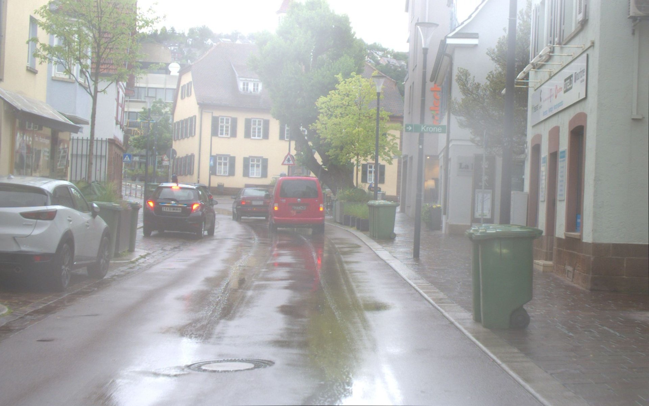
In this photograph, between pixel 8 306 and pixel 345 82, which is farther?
pixel 345 82

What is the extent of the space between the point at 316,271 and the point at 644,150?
20.3 metres

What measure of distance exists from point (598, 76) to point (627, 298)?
3512 millimetres

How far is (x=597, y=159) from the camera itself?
1803cm

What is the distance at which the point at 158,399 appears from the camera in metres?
8.25

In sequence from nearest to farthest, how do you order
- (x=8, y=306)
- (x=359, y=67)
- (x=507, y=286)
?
(x=507, y=286) < (x=8, y=306) < (x=359, y=67)

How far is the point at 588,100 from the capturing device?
18940 mm

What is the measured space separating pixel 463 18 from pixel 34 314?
3415 cm

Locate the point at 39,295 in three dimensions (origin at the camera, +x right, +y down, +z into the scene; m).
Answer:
(-3.70, 1.26, 15.13)

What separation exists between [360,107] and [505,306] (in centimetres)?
3580

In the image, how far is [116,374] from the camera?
9.21 metres

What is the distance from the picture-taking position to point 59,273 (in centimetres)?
1554

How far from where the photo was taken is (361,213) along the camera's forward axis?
141ft

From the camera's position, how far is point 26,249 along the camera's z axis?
15.2 meters

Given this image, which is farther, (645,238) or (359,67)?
(359,67)

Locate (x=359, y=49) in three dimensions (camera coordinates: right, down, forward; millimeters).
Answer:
(1804, -7194, 56187)

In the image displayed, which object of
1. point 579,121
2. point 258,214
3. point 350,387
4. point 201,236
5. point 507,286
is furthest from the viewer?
point 258,214

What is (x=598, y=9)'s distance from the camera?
18.3 m

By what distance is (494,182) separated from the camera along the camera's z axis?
32897 mm

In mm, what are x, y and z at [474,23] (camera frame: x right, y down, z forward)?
(4895, -5611, 37316)

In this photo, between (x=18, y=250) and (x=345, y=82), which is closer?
(x=18, y=250)

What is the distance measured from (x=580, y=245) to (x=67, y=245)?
8.64m

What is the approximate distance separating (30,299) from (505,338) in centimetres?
620
